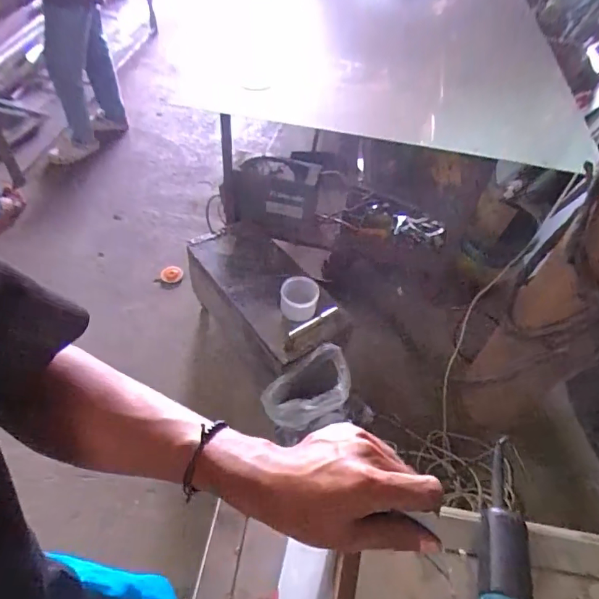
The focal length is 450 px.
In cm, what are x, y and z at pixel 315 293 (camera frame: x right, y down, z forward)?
(4.7, -1.8, 135.6)

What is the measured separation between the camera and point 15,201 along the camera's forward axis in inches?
80.46

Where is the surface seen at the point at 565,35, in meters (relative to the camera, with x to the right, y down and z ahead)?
(1.354, -1.342, 2.290)

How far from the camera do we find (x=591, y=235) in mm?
958

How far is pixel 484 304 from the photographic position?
1.583m

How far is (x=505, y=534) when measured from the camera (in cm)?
56.8

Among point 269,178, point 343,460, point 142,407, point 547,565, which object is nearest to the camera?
point 343,460

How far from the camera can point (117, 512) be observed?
1333mm

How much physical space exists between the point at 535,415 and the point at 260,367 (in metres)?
0.913

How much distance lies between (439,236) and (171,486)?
1.328m

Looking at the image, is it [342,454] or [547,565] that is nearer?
[342,454]

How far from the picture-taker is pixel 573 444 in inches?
53.99

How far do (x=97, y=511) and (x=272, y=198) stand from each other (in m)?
1.186

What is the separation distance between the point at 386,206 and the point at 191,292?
86.6cm

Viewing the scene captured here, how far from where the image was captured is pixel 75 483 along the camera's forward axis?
4.401 ft

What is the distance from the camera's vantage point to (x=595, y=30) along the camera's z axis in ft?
7.289

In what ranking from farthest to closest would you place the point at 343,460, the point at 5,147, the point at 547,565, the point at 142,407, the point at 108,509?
the point at 5,147
the point at 108,509
the point at 547,565
the point at 142,407
the point at 343,460

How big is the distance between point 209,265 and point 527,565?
1.254 metres

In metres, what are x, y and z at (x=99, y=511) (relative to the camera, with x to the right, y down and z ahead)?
(-0.589, 0.626, 1.329)

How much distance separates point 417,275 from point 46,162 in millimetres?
1997

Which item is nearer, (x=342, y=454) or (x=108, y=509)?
(x=342, y=454)

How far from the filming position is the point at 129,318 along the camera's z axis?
6.288 ft

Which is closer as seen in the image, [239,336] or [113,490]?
[113,490]
